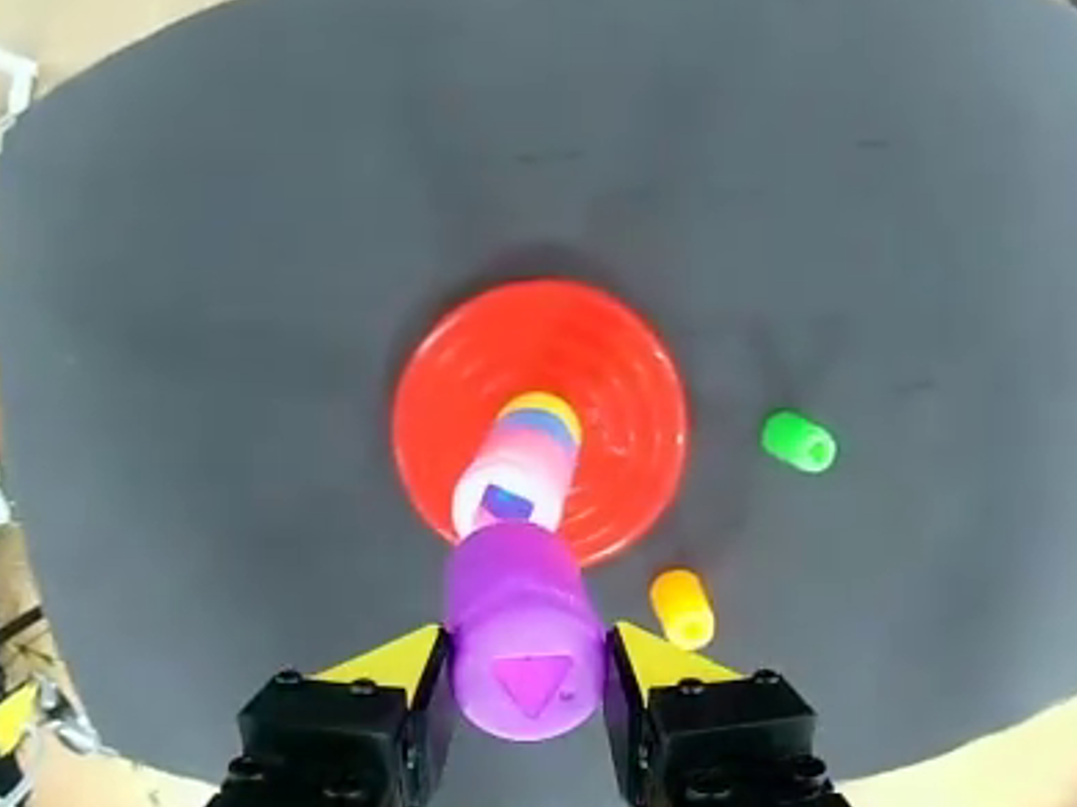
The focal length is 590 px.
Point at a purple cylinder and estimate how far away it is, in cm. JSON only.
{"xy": [530, 634], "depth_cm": 10.3}
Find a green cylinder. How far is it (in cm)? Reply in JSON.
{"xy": [791, 439], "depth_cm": 30.6}
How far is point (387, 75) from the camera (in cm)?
31.5
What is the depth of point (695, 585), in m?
0.345
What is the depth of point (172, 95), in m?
0.320
